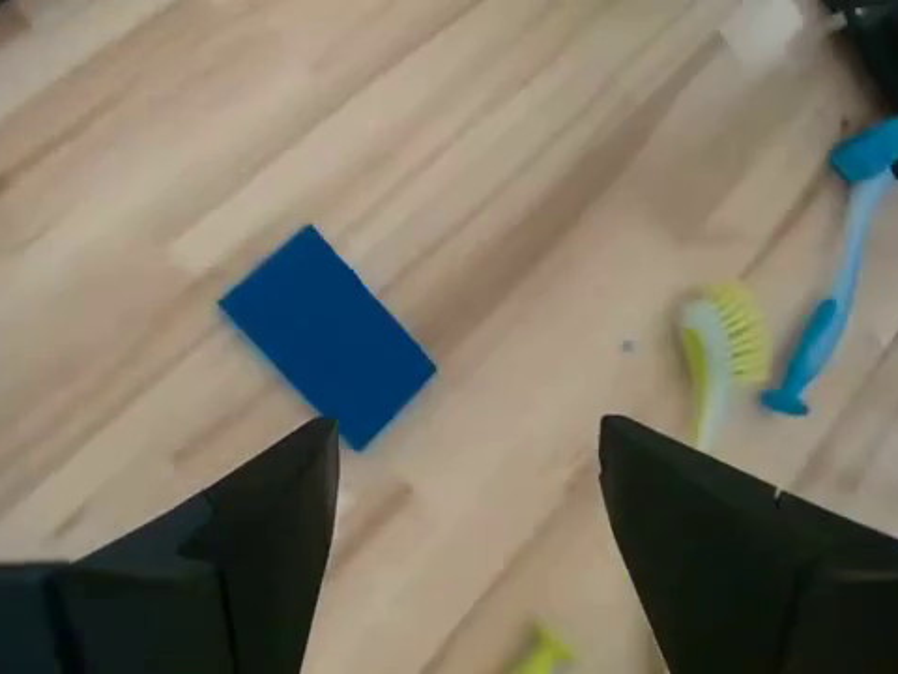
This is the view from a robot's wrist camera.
Is the blue sponge located at (304, 307) more than 0.1m in width?
=> no
Guess the length of the blue sponge located at (304, 307). (in meters) Number only.
=> 0.104
